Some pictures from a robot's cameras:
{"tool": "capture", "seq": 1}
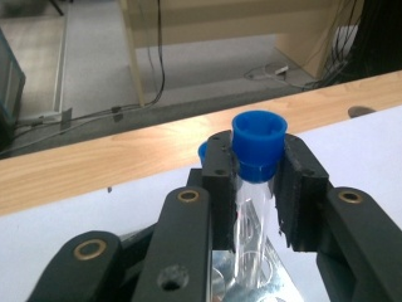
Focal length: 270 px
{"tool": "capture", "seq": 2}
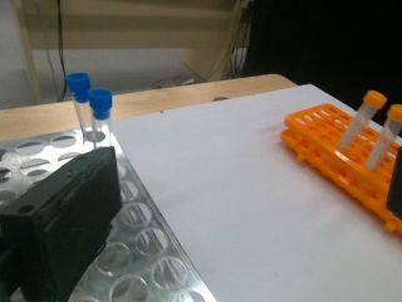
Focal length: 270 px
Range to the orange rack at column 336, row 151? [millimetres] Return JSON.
{"result_mm": 337}
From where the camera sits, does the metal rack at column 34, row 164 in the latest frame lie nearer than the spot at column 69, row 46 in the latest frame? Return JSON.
{"result": true}
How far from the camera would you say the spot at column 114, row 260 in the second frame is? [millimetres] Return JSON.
{"result_mm": 161}
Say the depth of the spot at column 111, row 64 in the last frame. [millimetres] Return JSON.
{"result_mm": 2107}
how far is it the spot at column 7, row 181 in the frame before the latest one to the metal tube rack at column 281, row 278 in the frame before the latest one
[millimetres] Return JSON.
{"result_mm": 303}
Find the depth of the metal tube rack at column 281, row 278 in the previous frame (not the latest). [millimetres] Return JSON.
{"result_mm": 106}
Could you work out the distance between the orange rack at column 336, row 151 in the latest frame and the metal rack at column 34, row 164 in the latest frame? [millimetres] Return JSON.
{"result_mm": 322}
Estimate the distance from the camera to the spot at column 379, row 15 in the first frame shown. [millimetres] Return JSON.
{"result_mm": 1108}
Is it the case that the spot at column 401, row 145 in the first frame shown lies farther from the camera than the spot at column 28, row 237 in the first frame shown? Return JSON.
{"result": true}
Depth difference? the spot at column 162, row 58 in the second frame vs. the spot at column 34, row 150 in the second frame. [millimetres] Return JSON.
{"result_mm": 2127}
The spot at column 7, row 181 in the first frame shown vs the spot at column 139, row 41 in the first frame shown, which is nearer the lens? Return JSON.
{"result": "spot at column 7, row 181 in the first frame shown"}
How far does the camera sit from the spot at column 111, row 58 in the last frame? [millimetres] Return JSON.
{"result_mm": 2201}
